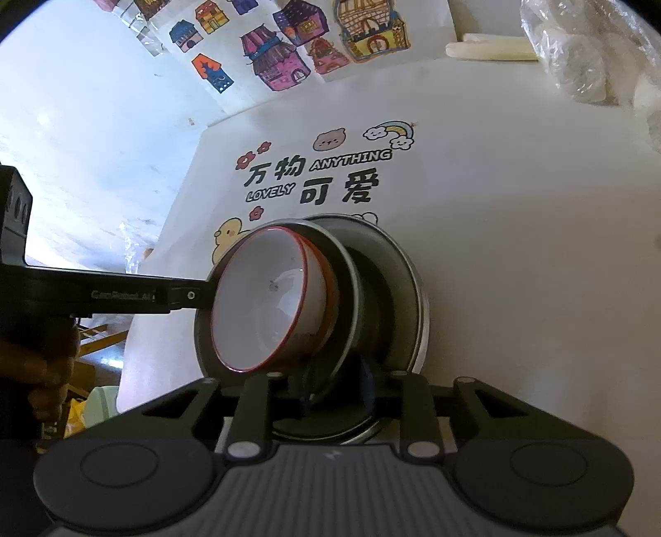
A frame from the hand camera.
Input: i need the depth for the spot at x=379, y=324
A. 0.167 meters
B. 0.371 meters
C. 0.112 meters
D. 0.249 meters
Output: A
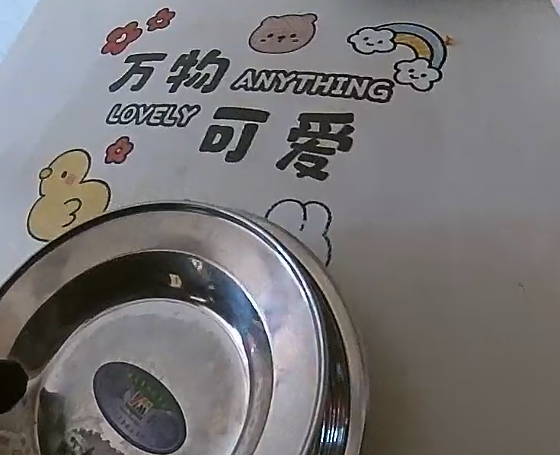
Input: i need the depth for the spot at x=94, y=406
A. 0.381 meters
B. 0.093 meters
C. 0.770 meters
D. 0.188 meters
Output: D
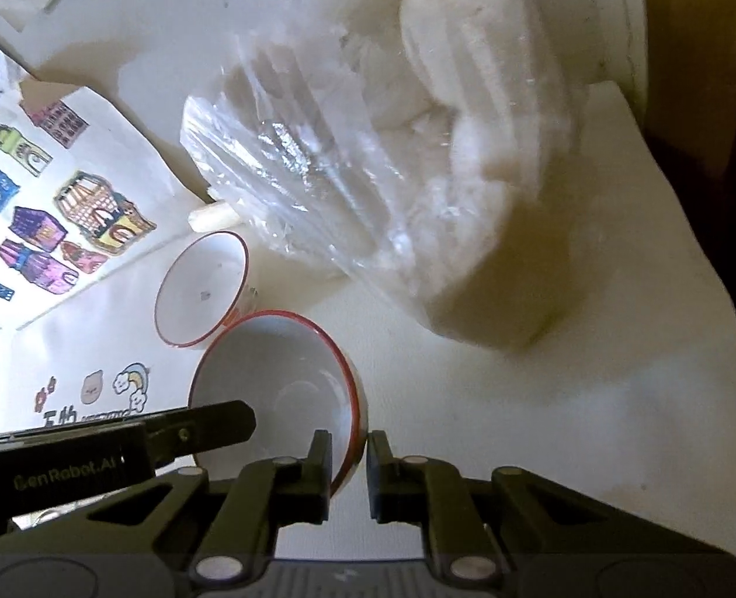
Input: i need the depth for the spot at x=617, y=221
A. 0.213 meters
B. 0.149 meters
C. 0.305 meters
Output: A
